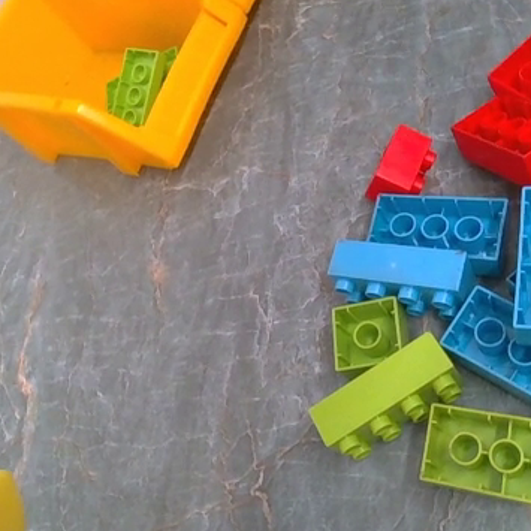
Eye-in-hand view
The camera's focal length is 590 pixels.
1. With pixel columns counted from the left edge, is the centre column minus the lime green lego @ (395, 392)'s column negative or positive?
Negative
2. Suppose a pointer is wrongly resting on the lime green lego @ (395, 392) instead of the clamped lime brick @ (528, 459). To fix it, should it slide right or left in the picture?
Right
